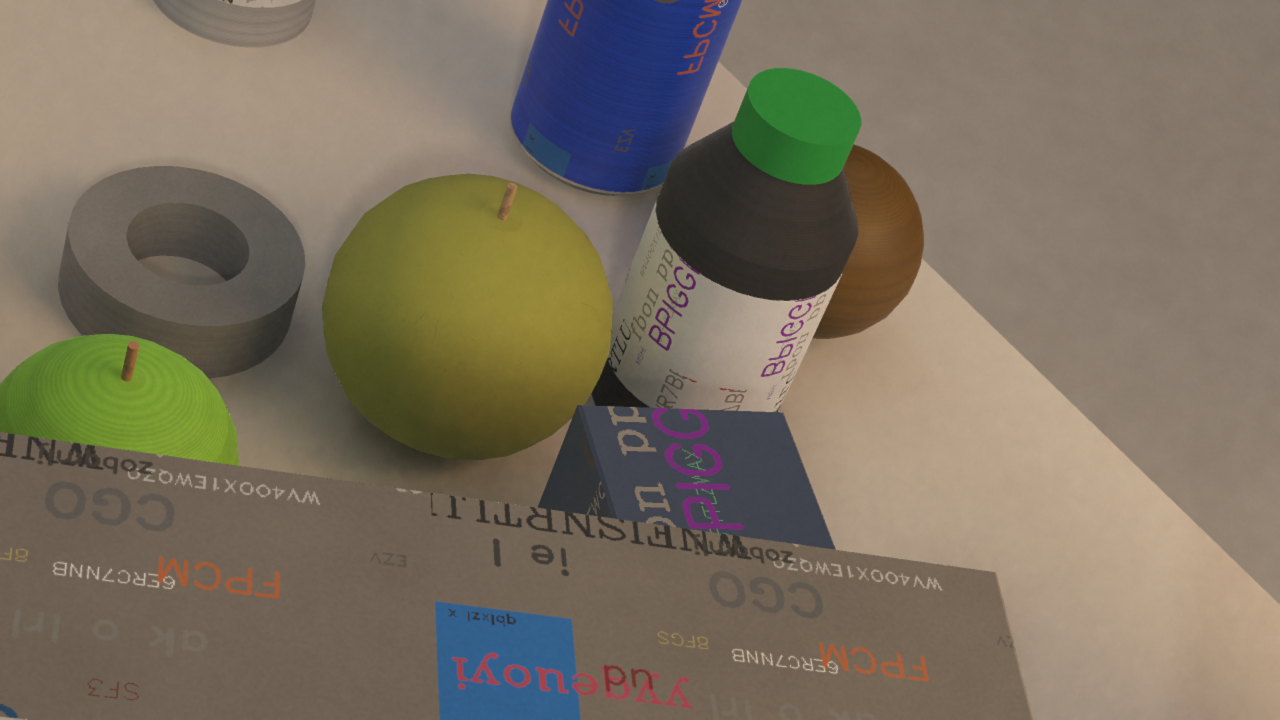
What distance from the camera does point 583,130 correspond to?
739mm

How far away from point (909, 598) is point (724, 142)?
26.0 centimetres

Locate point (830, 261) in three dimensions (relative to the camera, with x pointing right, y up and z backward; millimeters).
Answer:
(48, 25, -645)

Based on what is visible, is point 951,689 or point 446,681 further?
point 951,689

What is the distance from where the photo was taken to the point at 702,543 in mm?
395

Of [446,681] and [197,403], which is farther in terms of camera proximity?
[197,403]

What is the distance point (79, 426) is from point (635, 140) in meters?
0.233

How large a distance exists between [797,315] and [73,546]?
1.052 ft

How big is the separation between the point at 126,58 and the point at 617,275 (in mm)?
156

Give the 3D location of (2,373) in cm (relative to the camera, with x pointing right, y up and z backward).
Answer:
(-15.9, -0.3, -63.5)

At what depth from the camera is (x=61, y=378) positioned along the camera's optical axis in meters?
0.566

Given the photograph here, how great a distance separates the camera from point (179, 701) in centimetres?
34.4

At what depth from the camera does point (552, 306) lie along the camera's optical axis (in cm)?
62.1

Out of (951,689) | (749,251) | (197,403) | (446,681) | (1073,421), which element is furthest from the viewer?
(1073,421)

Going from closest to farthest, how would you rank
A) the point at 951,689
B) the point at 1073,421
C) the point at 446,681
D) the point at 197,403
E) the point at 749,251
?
the point at 446,681 → the point at 951,689 → the point at 197,403 → the point at 749,251 → the point at 1073,421

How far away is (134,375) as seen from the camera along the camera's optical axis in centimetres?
56.9

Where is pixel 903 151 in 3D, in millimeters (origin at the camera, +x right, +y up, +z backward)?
(201, 159, -1945)

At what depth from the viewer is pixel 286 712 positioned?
1.141 ft

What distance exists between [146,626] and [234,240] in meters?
0.333

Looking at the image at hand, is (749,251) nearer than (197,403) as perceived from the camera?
No

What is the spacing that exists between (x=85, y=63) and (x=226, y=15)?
0.045 metres

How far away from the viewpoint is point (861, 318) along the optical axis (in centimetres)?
71.3

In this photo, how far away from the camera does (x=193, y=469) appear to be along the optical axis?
375 mm
